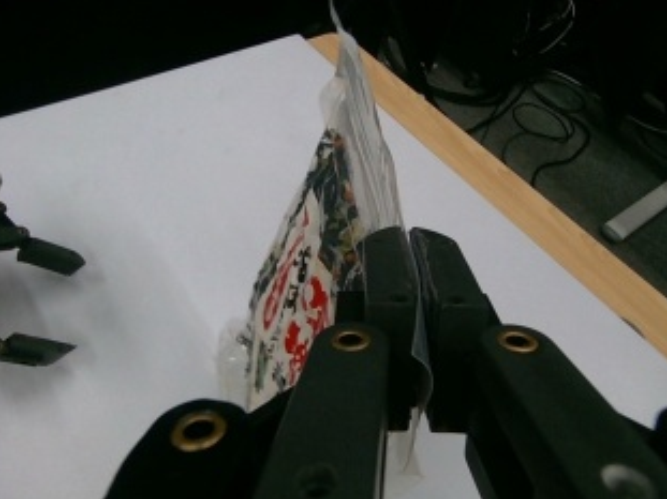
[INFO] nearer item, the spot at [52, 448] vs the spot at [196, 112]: spot at [52, 448]
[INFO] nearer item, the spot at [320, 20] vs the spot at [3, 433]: spot at [3, 433]
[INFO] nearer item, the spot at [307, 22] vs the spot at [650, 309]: spot at [650, 309]
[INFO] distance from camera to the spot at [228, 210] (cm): 45
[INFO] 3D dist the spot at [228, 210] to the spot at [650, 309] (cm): 43
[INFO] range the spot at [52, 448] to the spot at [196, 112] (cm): 35
